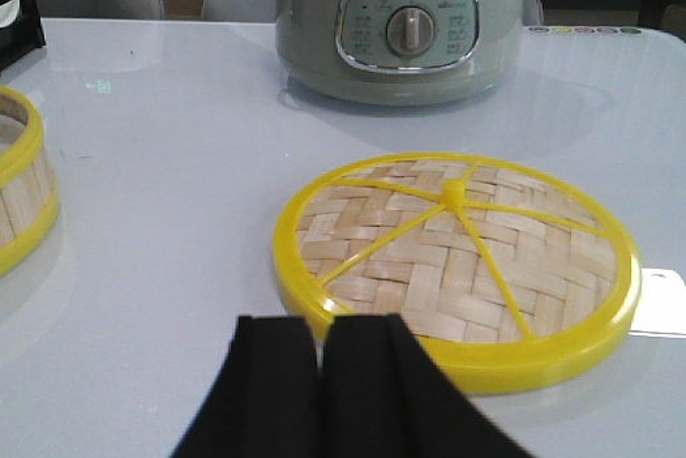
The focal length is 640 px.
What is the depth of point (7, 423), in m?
0.303
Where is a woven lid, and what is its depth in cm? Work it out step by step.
Location: (504, 266)
Edge pixels: (291, 203), (628, 327)
Apparent size = sqrt((628 - 291)^2 + (327 - 203)^2) = 359 px
Actual size: about 21.0 cm
Depth = focal length * actual size / apparent size = 640 * 21.0 / 359 = 37.4 cm
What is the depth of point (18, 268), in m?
0.404
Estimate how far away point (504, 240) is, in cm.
36.7
